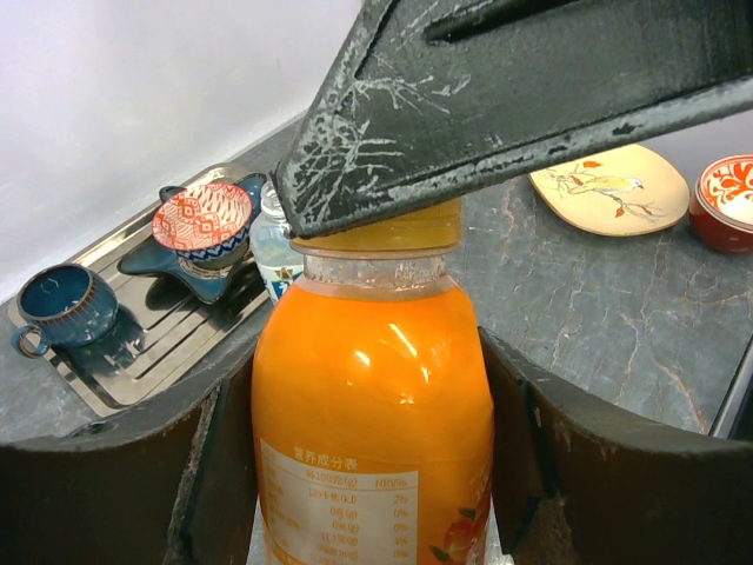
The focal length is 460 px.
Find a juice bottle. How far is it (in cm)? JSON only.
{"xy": [372, 406], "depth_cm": 8.9}
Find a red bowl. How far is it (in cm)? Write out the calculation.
Location: (722, 194)
Endpoints: (721, 160), (721, 251)
Span in pixels = 251 − 160 = 91 px
Physical span ≈ 11.1 cm
Distance from the camera = focal length × physical span ÷ span in pixels = 460 × 11.1 ÷ 91 = 56.1 cm
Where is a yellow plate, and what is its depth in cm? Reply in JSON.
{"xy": [618, 193], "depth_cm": 61.7}
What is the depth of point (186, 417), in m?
0.080
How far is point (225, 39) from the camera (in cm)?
65.4
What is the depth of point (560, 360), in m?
0.477
